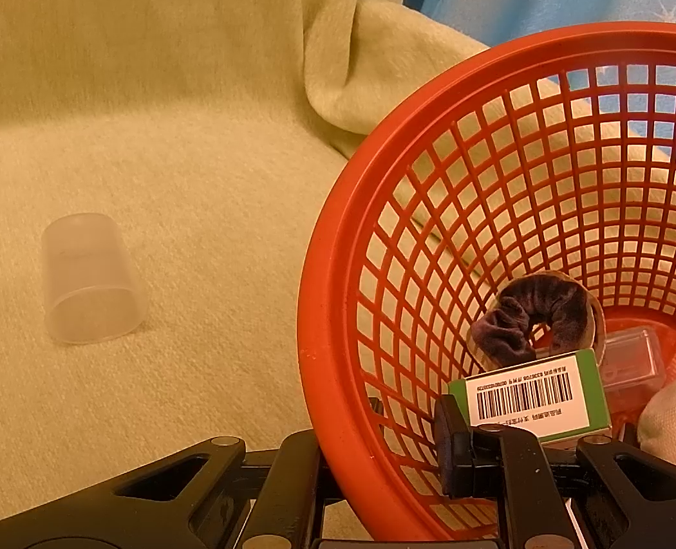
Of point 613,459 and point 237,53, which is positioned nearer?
point 613,459

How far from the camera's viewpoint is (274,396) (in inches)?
9.73

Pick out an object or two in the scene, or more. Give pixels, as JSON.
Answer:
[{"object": "orange basket", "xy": [338, 259]}]

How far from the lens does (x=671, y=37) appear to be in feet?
0.449

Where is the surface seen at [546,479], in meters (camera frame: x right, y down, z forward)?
(0.035, 0.034, 0.070)

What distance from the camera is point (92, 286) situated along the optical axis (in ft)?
0.865

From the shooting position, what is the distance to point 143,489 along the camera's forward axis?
0.072 metres

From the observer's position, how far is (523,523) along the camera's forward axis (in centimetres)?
5.9

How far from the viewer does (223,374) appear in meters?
0.248

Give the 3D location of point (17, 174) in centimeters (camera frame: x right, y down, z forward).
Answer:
(-25.8, -8.5, 32.6)

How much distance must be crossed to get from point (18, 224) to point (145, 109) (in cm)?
25.3

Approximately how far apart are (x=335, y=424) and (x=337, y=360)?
16mm

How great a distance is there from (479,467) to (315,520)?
0.038 meters

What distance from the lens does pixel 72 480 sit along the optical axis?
0.172m

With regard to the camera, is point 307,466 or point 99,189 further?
point 99,189

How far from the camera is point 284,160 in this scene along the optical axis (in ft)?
1.607

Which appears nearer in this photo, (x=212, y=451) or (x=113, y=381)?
(x=212, y=451)

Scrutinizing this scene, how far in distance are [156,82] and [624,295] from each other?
1.619 feet
